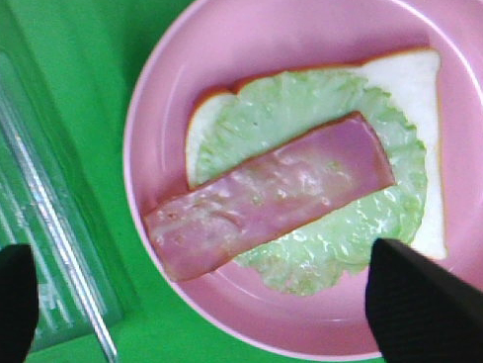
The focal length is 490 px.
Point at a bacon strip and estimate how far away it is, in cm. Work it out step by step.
Position in the image: (284, 188)
Edges: (155, 250), (380, 143)
Size in the image = √((380 − 155)² + (250 − 143)²) = 249 px
Physical size ≈ 12.7 cm
Distance from the camera = focal length × physical size ÷ size in the image = 490 × 12.7 ÷ 249 = 25.0 cm
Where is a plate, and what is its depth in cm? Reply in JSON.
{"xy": [326, 3], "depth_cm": 24.6}
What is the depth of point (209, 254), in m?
0.26
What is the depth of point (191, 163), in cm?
25.8
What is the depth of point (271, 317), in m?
0.27
